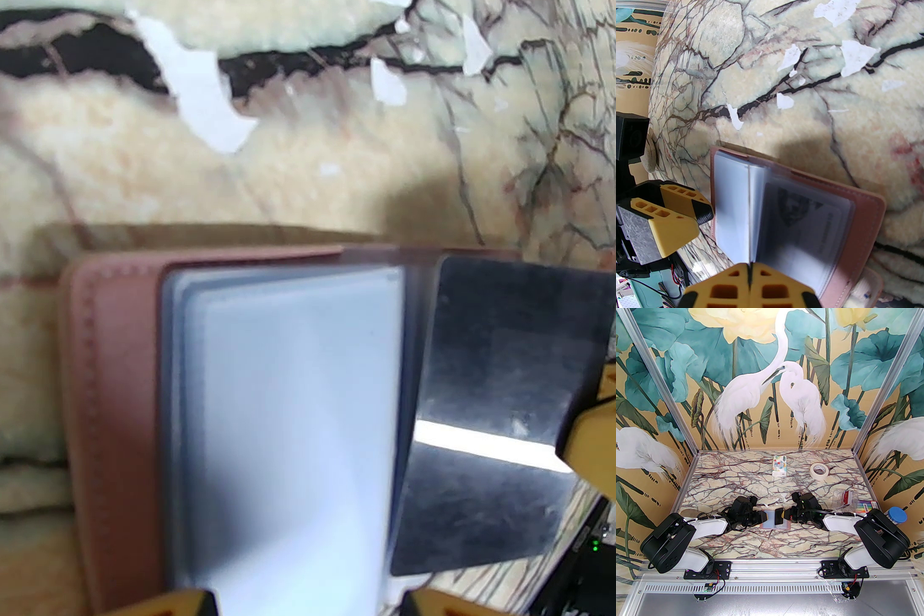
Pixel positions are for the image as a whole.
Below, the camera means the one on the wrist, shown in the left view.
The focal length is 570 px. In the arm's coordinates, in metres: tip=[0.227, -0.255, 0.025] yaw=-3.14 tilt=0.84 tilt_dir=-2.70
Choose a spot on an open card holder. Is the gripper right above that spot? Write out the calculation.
Open card holder: at (105, 424)
Spot straight below the gripper: (233, 568)
Gap right in the image ≈ -0.023 m
Gap up in the image ≈ 0.034 m
Image right, in the arm's axes = (cos(yaw), sin(yaw)) = (cos(-3.14), sin(-3.14)) = (-1.000, -0.002)
Image up, in the arm's axes = (-sin(yaw), cos(yaw)) = (0.002, -1.000)
Move = gap right × image right + gap up × image up = -0.023 × (-1.000, -0.002) + 0.034 × (0.002, -1.000) = (0.023, -0.034) m
Target = tip + move = (0.227, -0.255) + (0.023, -0.034) = (0.250, -0.289) m
Length of the move = √(0.023² + (-0.034)²) = 0.041 m
Lined up (within 0.02 m)? 0.041 ≥ 0.02, so no
